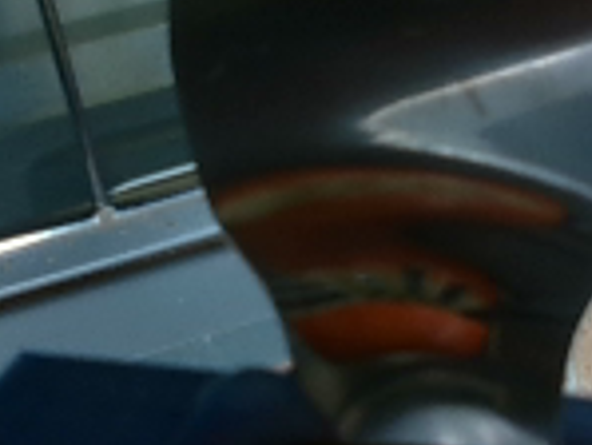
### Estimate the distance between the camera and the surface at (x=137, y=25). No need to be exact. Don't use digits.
twenty centimetres

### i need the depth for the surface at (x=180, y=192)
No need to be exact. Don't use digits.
nineteen centimetres

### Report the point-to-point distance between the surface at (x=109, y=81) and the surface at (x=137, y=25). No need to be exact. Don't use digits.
one centimetre

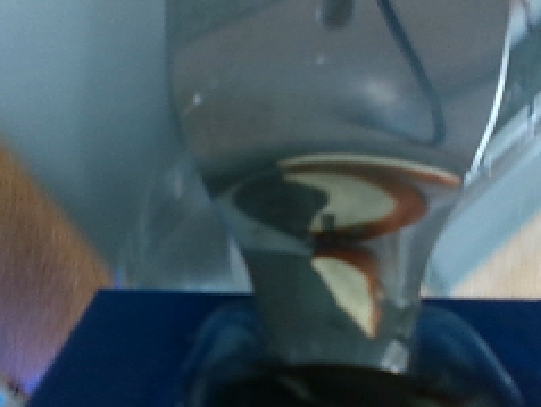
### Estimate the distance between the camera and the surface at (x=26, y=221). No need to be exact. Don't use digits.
thirty-nine centimetres

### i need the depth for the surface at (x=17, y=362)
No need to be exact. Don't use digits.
thirty-nine centimetres

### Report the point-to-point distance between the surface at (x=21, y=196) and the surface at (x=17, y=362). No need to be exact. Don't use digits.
nine centimetres

